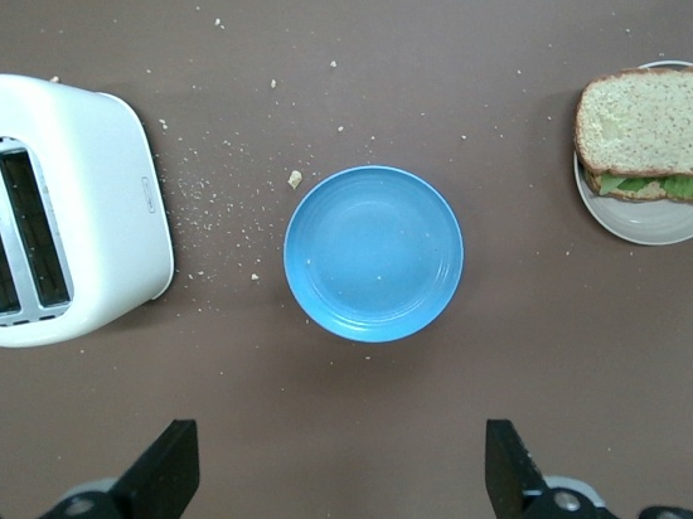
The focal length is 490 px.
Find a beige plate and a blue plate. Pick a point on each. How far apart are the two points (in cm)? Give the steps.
Beige plate: pixel (654, 224), depth ≈ 55.8 cm
Blue plate: pixel (373, 253), depth ≈ 55.8 cm
Offset across the image ≈ 32.5 cm
Depth offset = 55.8 - 55.8 = 0.0 cm
Straight-line distance = √(offset across the image² + depth offset²) = √(32.5² + 0.0²) = 32.5 cm
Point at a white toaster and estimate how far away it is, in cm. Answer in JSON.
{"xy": [54, 208], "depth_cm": 38.4}
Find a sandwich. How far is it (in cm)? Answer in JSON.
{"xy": [652, 120], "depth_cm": 49.5}
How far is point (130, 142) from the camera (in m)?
0.487
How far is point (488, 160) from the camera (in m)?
0.551
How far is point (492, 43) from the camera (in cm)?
53.2
